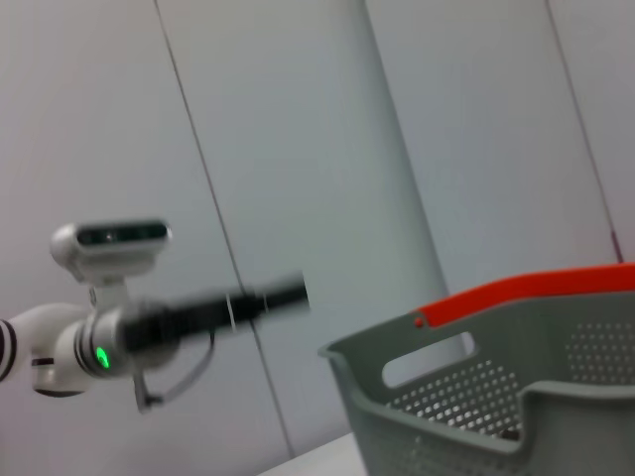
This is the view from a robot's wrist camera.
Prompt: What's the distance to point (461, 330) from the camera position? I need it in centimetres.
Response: 63.2

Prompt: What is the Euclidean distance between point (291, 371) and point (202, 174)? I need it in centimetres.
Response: 32.0

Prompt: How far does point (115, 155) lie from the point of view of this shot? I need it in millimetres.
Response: 835

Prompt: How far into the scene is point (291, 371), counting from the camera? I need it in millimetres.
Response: 897

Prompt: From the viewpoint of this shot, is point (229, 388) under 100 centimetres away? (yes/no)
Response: yes

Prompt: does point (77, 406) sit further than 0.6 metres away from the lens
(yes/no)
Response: yes

